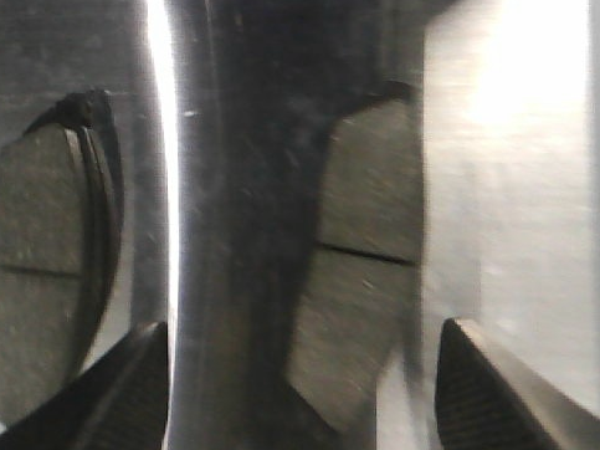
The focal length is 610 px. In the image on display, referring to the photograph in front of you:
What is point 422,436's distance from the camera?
196 millimetres

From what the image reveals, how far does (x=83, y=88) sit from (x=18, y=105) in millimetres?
24

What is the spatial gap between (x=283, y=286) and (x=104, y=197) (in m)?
0.065

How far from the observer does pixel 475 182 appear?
0.629 ft

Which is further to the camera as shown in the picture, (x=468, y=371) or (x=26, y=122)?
(x=26, y=122)

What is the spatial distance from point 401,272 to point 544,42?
0.274 ft

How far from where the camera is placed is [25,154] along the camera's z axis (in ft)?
0.663

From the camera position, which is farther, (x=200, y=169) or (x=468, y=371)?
(x=200, y=169)

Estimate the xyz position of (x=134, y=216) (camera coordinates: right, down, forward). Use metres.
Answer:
(-0.055, -0.003, 0.206)

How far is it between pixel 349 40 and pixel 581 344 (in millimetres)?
119

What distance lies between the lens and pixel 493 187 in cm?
19.1

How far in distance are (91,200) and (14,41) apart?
67 mm

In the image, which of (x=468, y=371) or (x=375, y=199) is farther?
(x=375, y=199)

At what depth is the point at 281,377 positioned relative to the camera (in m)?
0.202

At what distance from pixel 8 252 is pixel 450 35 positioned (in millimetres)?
159

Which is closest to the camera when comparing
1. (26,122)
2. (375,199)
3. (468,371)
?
(468,371)

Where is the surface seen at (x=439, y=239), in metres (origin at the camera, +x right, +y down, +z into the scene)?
(0.044, 0.004, 0.193)

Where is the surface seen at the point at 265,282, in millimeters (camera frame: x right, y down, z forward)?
(-11, 19, 201)

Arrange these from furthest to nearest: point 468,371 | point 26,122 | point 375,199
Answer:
point 26,122 → point 375,199 → point 468,371

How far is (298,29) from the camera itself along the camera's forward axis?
199 mm

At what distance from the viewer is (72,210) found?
198 mm

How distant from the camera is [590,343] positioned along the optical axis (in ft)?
0.616

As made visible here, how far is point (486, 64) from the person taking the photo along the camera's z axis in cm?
19.1
